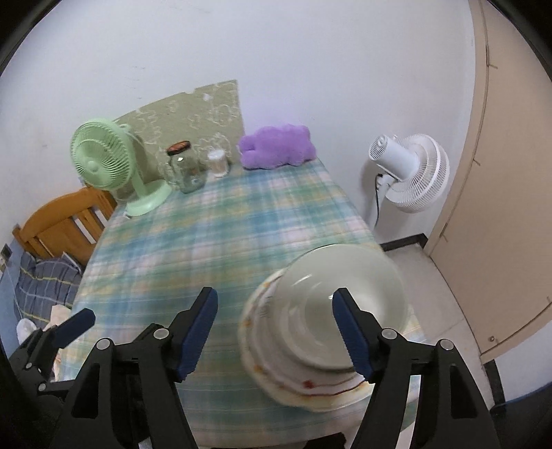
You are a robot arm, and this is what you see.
* **viewer distance to the point at x=192, y=220:** 48 cm
* **closest between the point at x=396, y=317 and the point at x=331, y=70:** the point at x=396, y=317
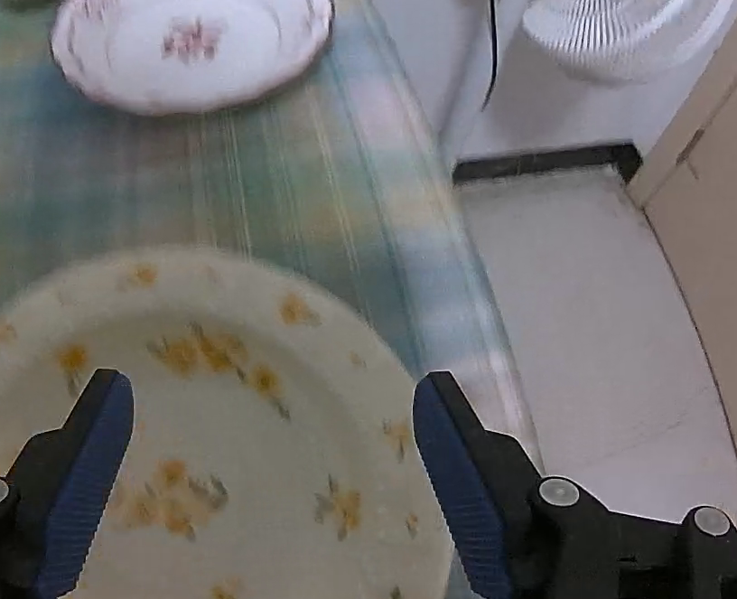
* **viewer distance to the point at x=347, y=424:** 20 cm
* **closest between the point at x=76, y=153 and the point at x=273, y=499:** the point at x=273, y=499
